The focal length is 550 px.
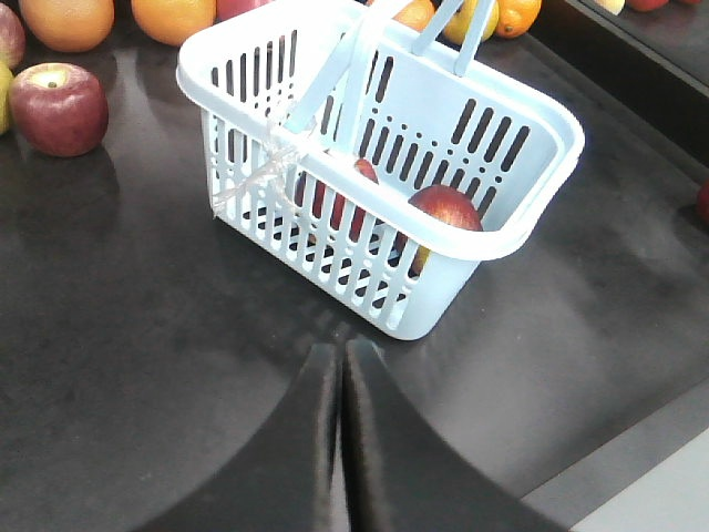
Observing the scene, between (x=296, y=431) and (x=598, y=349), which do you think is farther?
(x=598, y=349)

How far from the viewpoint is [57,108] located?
0.474 metres

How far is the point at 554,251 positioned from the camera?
1.782 ft

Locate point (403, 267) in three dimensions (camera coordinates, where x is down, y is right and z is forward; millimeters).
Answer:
(15, 50, 369)

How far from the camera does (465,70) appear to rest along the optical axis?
0.452 meters

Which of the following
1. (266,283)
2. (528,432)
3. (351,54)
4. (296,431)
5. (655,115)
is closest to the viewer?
(296,431)

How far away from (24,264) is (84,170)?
115 millimetres

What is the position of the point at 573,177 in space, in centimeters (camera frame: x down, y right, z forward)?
(-7.8, 28.1, 62.8)

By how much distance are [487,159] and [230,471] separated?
0.552m

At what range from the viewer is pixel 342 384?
0.098 m

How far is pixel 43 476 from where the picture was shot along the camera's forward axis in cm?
33.6

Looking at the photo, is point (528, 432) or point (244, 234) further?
point (244, 234)

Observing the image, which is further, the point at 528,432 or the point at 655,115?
the point at 655,115

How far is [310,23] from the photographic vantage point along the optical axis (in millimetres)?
488

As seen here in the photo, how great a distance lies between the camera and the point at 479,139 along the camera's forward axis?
22.37 inches

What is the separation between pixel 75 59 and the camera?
62.0 centimetres

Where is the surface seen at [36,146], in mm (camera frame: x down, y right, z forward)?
(-90, -265, 503)

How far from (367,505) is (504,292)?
18.12 inches

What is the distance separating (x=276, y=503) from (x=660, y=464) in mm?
364

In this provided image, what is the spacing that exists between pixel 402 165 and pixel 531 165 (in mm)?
126

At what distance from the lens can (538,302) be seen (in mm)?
496

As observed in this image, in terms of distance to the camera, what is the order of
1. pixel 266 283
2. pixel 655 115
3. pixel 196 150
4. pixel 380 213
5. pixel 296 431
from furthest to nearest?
pixel 655 115
pixel 196 150
pixel 266 283
pixel 380 213
pixel 296 431

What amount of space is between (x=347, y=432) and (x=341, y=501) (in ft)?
0.904
